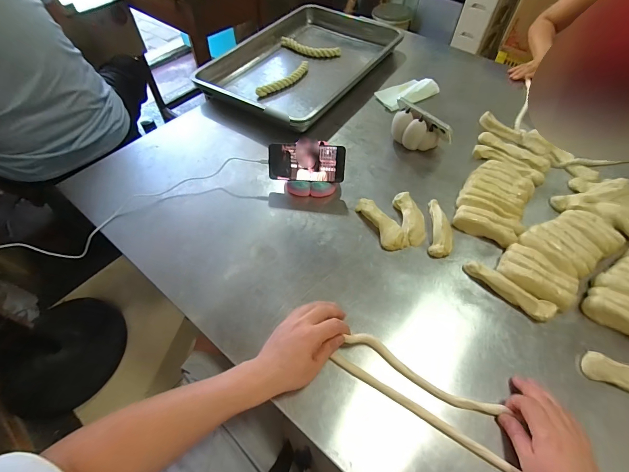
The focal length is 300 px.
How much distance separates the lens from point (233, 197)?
2.199 ft

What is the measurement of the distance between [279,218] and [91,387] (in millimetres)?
1167

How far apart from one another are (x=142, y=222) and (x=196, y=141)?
27.3cm

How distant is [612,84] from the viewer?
3.260 feet

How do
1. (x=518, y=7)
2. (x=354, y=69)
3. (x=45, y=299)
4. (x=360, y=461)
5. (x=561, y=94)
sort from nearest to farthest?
(x=360, y=461) < (x=354, y=69) < (x=561, y=94) < (x=45, y=299) < (x=518, y=7)

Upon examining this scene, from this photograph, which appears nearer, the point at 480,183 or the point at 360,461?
the point at 360,461

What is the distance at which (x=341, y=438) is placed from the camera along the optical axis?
421 millimetres

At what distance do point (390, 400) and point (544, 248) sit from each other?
1.344ft

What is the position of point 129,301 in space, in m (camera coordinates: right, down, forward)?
(-0.837, 0.297, 1.379)

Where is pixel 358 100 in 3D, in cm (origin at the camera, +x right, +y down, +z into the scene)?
(12.7, -39.0, 87.9)

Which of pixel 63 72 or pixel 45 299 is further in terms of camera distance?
pixel 45 299

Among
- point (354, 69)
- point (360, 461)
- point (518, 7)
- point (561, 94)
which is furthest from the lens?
point (518, 7)

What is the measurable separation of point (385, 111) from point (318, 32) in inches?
20.13

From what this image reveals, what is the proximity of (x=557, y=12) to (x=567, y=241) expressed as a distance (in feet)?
3.197

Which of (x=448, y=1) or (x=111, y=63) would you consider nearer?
(x=111, y=63)

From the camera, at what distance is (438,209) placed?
62.7cm

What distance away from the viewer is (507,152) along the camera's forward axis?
0.749 m

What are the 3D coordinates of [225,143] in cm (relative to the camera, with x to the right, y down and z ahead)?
(-23.5, -24.6, 80.8)

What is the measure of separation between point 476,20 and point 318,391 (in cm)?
220.3

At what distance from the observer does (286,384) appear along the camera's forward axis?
0.410 m

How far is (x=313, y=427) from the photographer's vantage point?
428 millimetres

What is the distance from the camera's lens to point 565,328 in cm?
51.2

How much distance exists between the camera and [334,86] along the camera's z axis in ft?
3.004
